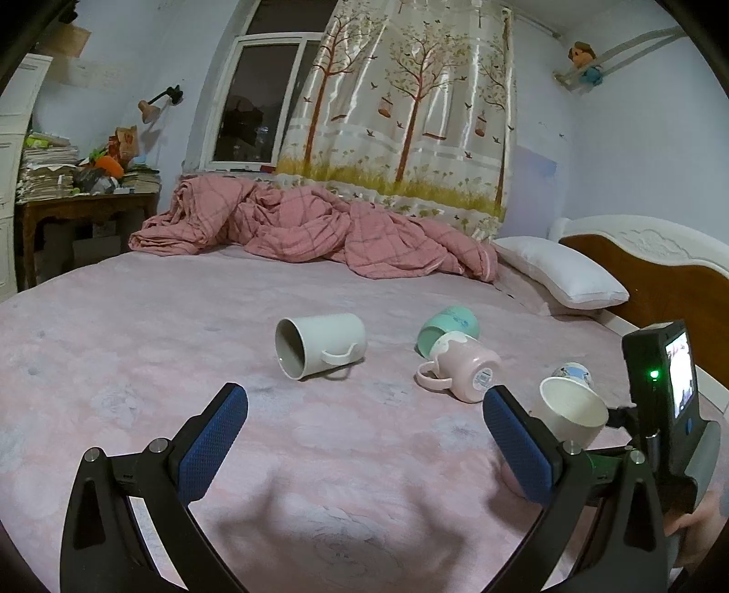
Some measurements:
> Suppose I flip the picture like a mirror. Where does the green cup land relative to the white mug @ [319, 345]: left or right?
left
> From the camera's view, is it untrue that the green cup is not to the right of the white mug @ [319, 345]?
yes
